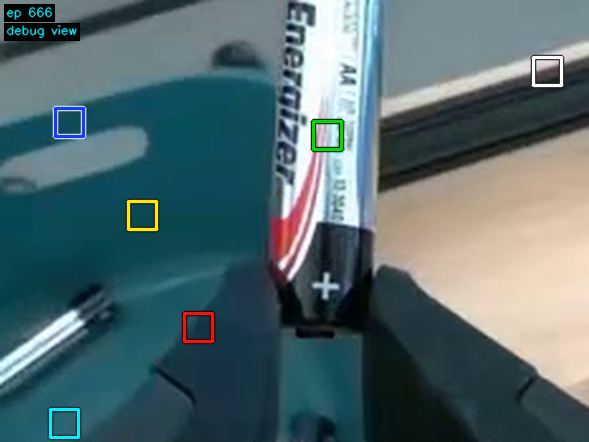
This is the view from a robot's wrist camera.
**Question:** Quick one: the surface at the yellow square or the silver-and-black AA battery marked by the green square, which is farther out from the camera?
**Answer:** The surface at the yellow square.

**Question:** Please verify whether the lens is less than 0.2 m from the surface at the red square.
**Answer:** yes

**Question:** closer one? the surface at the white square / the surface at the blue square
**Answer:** Should be the surface at the blue square.

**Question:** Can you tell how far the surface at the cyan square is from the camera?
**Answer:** 0.263 m or so.

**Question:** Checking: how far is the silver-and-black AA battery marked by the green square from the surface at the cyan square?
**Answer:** I'd say 0.189 m.

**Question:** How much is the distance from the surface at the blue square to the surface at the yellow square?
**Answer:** Approximately 0.044 m.

